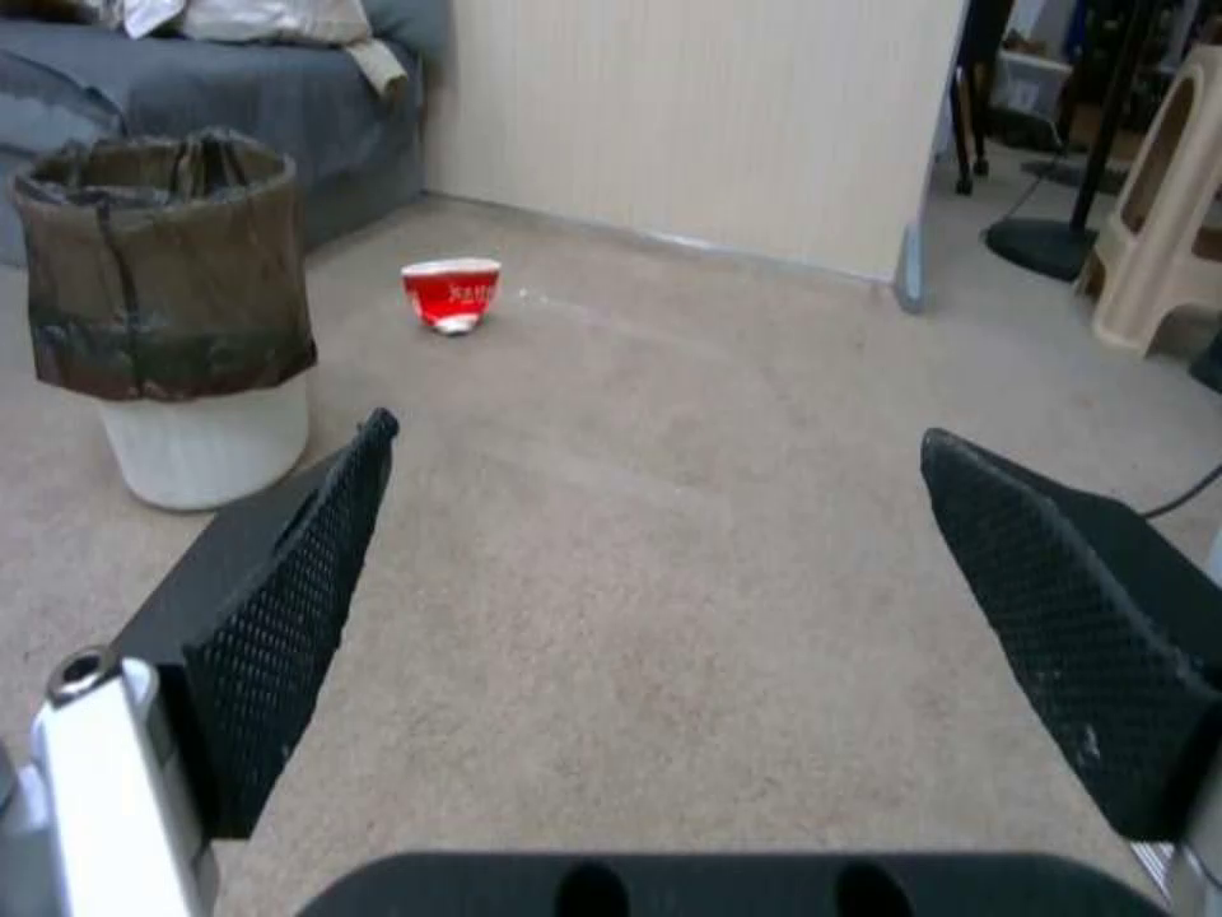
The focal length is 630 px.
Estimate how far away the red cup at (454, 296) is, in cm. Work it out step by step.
Physical size ≈ 13.3 cm
Opposite edges: (412, 301), (494, 292)
Size in pixels = √((494 - 412)² + (301 - 292)²) = 82 px
Distance from the camera = focal length × physical size / size in pixels = 630 × 13.3 / 82 = 102.2 cm
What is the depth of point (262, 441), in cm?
67.8
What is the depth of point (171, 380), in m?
0.582
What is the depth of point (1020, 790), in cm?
49.3
